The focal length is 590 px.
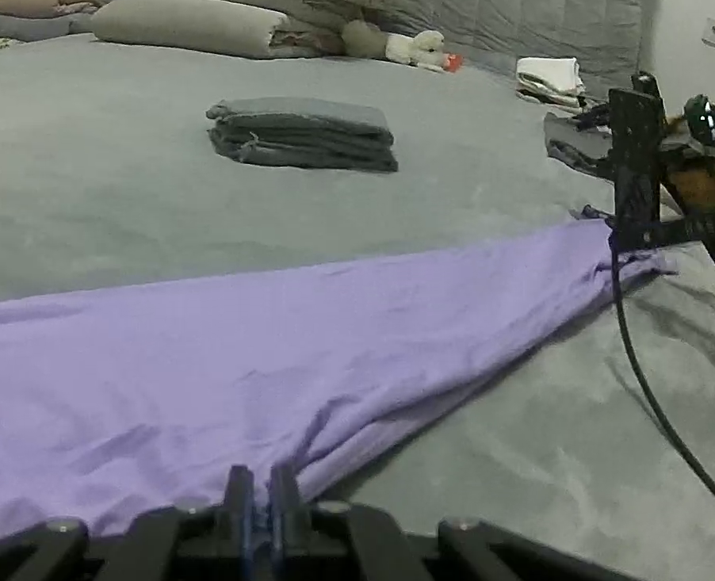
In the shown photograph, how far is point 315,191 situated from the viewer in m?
0.525

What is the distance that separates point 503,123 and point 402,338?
33.48 inches

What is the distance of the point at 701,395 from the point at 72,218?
0.443 m

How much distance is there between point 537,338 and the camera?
321 millimetres

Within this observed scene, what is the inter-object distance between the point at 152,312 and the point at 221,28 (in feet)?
4.338

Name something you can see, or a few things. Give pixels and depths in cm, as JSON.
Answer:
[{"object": "grey bed", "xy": [107, 147], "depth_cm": 57.3}, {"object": "purple garment", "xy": [59, 398], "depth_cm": 20.8}]

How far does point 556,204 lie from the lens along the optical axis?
0.637m

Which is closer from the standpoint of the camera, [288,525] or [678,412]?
[288,525]

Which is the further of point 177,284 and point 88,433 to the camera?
point 177,284

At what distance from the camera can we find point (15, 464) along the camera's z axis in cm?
16.8

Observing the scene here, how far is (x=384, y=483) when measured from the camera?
0.684 ft

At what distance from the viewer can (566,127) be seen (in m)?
1.022

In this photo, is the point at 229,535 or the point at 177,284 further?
the point at 177,284

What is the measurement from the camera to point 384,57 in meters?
1.612

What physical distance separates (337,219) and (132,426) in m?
0.302

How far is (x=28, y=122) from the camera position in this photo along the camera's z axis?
0.637 metres

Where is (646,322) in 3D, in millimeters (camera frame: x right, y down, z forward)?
(212, 19, 393)

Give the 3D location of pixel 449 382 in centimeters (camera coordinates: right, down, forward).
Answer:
(4.1, 4.0, 25.7)
